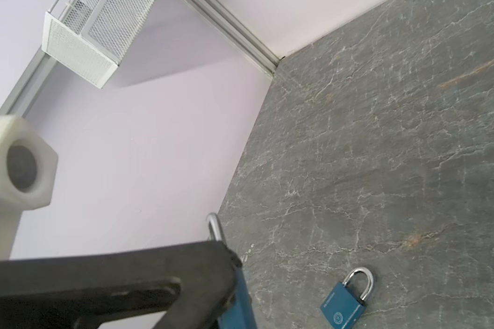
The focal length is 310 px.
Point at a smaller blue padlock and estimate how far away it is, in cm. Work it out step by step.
Position in the image: (341, 308)
Endpoints: (330, 324), (370, 271)
Size in pixels = sqrt((370 - 330)^2 + (324 - 271)^2) = 66 px
Actual size ≈ 6.3 cm
Depth = focal length * actual size / size in pixels = 310 * 6.3 / 66 = 29.6 cm
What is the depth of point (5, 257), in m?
0.136
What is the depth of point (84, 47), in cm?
44.8
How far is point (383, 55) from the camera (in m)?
0.447
